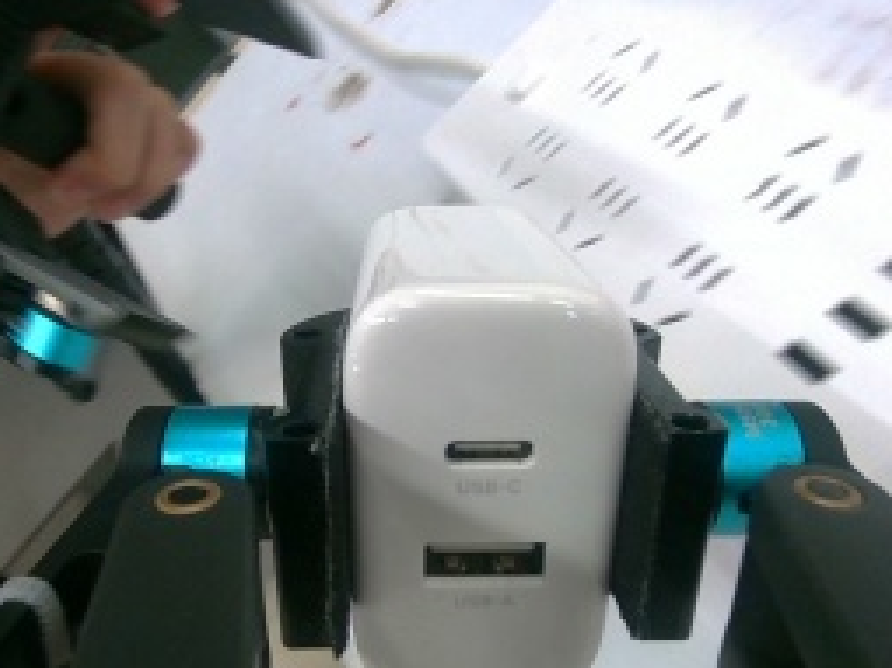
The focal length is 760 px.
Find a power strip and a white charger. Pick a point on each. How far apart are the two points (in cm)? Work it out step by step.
Power strip: at (862, 267), depth ≈ 17.1 cm
White charger: at (487, 372), depth ≈ 8.3 cm
Difference in the image plane ≈ 9.9 cm
Depth difference = 17.1 - 8.3 = 8.8 cm
Straight-line distance = √(difference in the image plane² + depth difference²) = √(9.9² + 8.8²) = 13.2 cm
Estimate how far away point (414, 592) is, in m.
0.10
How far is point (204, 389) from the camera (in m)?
0.38
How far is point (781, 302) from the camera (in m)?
0.18
